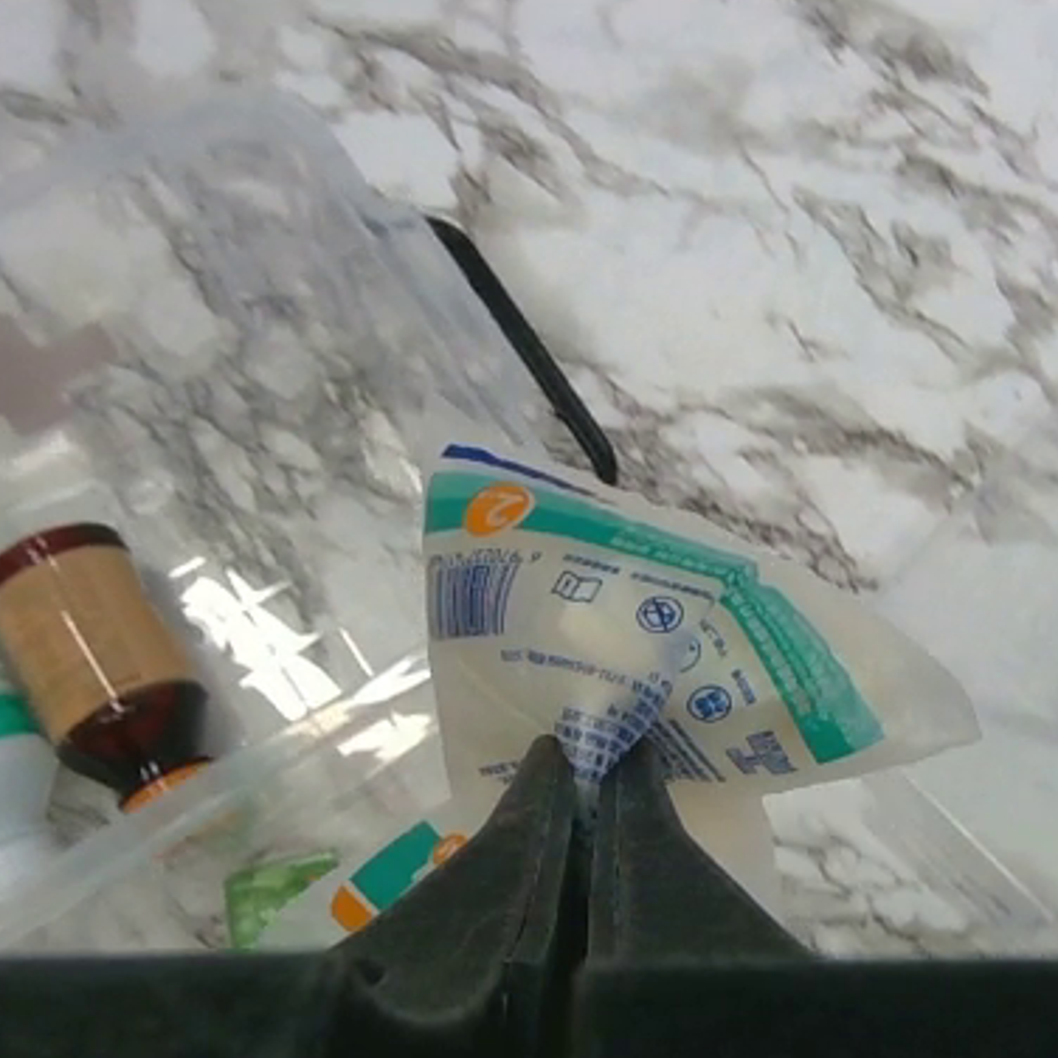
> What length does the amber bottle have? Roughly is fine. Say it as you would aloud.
three inches
